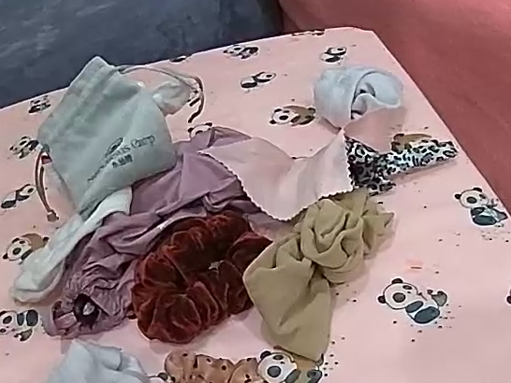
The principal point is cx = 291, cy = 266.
### Please state where the dark red scrunchie is relative to the camera as three numbers (x, y, z) in metres, using axes x right, y down, z forward.
[-0.065, 0.017, 0.309]

